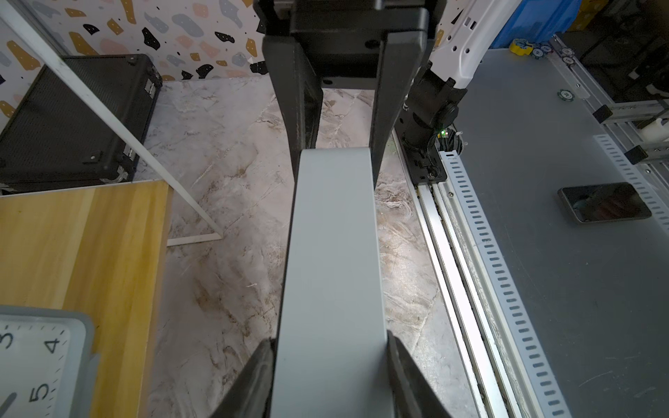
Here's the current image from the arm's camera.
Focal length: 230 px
Query: How much distance separates the camera from pixel x=582, y=239 (cm)?
Result: Approx. 43.5 centimetres.
Query: I'd like the distance from the camera to pixel x=337, y=218. (in cm)
Result: Approx. 11.1 centimetres.
Query: Please identify which of pixel x=337, y=368 and pixel x=164, y=32 is nearest the camera.
Result: Pixel x=337, y=368.
Query: How far away does pixel x=134, y=35 sit from the point where this was shot (cm)?
Result: Approx. 53.1 centimetres.
Query: Does pixel x=360, y=365 fall at a range of less than 18 centimetres from the camera? Reply YES or NO.
Result: YES.
Query: what depth is pixel x=160, y=371 at
(in cm)
Result: Approx. 32.7 centimetres.
Query: If I drew a straight line from pixel x=337, y=368 to pixel x=360, y=365, how long would it be (cm)?
Result: Approx. 0.8 centimetres.
